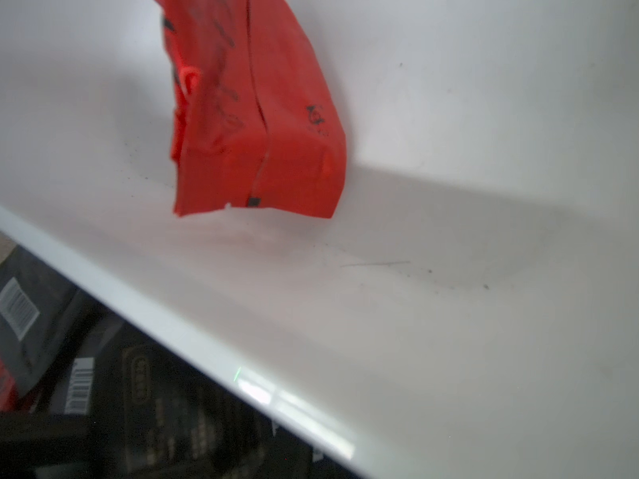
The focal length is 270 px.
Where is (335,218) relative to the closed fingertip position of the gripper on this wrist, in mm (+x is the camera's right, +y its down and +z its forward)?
(3, -58, 7)

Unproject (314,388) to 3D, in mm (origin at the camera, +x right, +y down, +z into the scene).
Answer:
(-1, 19, 37)

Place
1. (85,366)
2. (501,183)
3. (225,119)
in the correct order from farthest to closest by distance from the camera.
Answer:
(85,366) > (501,183) > (225,119)

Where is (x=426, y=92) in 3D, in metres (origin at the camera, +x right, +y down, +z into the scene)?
(0.037, -0.047, 0.091)

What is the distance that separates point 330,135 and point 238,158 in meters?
0.03

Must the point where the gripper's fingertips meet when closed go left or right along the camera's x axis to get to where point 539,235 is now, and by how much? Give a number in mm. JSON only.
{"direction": "right", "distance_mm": 63}

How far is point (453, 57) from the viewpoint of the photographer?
0.09 m

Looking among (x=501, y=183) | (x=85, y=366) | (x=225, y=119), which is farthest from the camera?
(x=85, y=366)

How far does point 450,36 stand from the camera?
89 millimetres

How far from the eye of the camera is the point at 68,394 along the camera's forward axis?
0.14 meters

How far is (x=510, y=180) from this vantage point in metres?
0.08

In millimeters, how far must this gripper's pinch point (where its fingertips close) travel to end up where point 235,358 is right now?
67

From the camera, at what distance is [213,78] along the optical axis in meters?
0.06

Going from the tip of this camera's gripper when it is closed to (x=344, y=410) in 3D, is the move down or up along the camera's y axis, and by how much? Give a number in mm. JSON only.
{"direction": "up", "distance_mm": 29}

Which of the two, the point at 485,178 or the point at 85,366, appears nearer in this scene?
the point at 485,178

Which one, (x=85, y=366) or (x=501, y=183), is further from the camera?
(x=85, y=366)

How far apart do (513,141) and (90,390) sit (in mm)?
201

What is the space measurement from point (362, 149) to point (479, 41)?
0.05 m

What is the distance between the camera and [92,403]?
12.8cm

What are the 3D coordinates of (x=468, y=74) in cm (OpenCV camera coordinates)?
(4.9, -5.1, 8.7)

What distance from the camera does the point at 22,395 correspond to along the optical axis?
134 mm

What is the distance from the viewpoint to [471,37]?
8.7cm

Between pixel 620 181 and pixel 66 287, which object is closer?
pixel 620 181

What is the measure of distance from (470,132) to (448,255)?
38 mm

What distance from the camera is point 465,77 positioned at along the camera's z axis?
87 millimetres

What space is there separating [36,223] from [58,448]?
0.08m

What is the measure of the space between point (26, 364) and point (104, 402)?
5.0 centimetres
